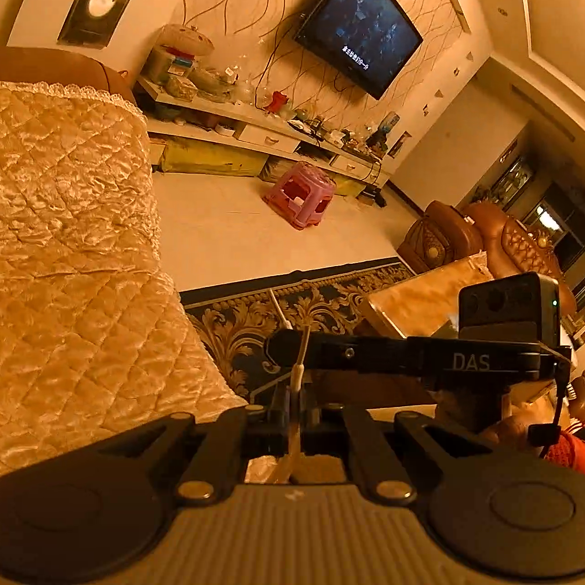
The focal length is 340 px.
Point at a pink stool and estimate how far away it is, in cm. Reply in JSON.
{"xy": [301, 195], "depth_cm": 179.4}
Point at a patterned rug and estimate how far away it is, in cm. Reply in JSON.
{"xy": [233, 318], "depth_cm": 109.6}
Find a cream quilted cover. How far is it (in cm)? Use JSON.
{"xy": [63, 341], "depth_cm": 31.9}
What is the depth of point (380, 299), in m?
0.639
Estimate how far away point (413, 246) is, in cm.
251.1
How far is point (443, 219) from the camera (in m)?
2.330
